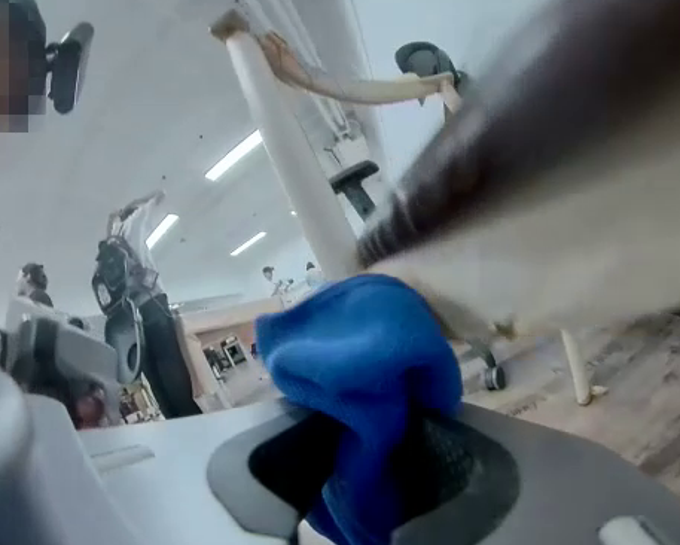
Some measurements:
the point at x=395, y=145 depth estimate = 8 ft.
foreground pick, the point at x=232, y=209 vs the point at x=357, y=81 = The point at x=357, y=81.
the point at x=209, y=161 depth estimate = 12 ft.
which farther the point at x=210, y=457 vs the point at x=203, y=177 = The point at x=203, y=177.
measured depth of the point at x=325, y=134 = 13 ft.
